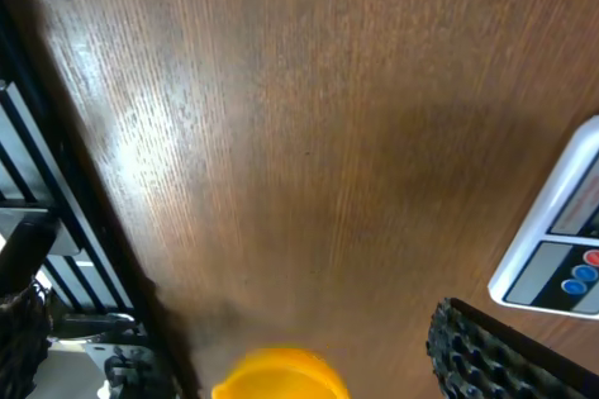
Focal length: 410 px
**Question:** how far do I still have to push forward to be even with the white scale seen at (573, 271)
Use cm. A rough figure will do.
**Answer:** 12 cm

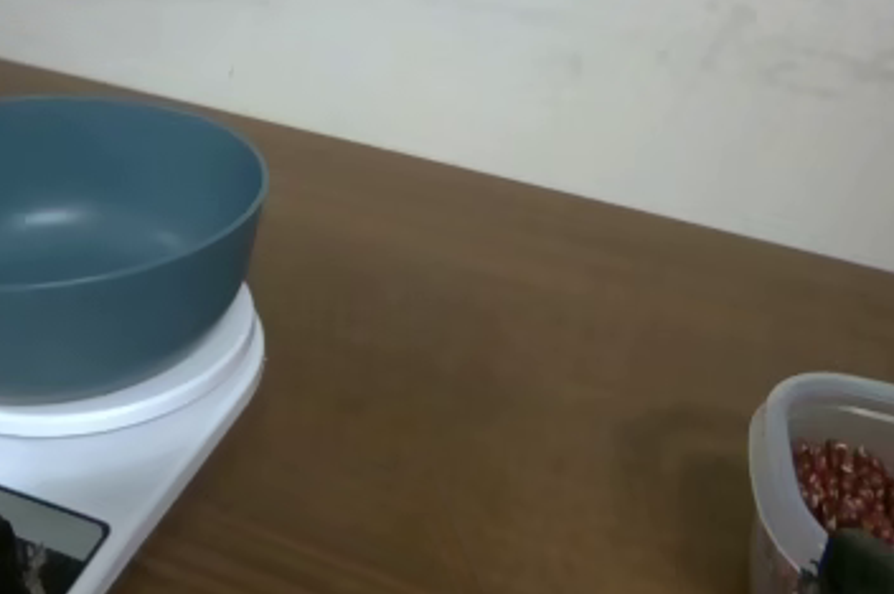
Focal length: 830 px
**Question:** how far do I still have to push forward to be even with the bowl seen at (21, 229)
Use cm. A rough figure will do.
**Answer:** 28 cm

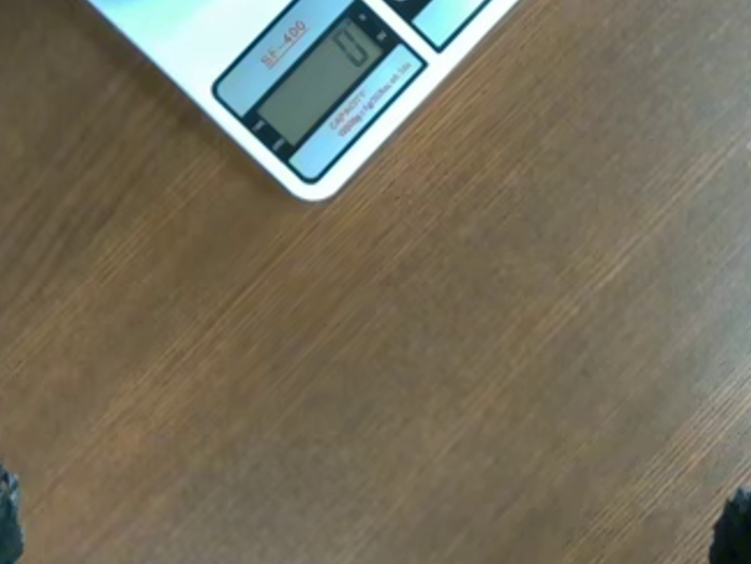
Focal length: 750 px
**Question:** how far do I still have to push forward to be even with the white scale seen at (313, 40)
Use cm. A rough figure will do.
**Answer:** 23 cm

